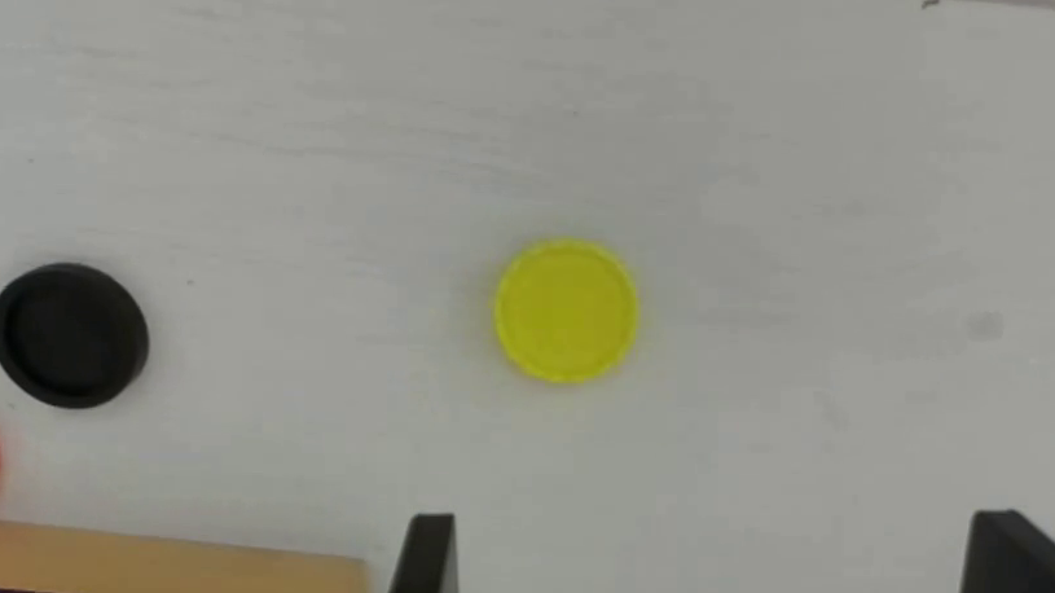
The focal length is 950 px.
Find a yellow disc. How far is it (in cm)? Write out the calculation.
Position in the image: (563, 310)
Opposite edges: (495, 311), (637, 311)
Size in pixels = 637 - 495 = 142 px
Actual size ~ 3.2 cm
Distance = focal length * actual size / size in pixels = 950 * 3.2 / 142 = 21.4 cm
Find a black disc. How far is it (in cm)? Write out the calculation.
Position in the image: (69, 323)
Opposite edges: (18, 384), (119, 284)
Size in pixels = sqrt((119 - 18)**2 + (384 - 284)**2) = 142 px
Actual size ~ 3.3 cm
Distance = focal length * actual size / size in pixels = 950 * 3.3 / 142 = 22.1 cm
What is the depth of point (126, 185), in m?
0.203
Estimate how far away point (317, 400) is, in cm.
22.1
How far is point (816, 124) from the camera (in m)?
0.199
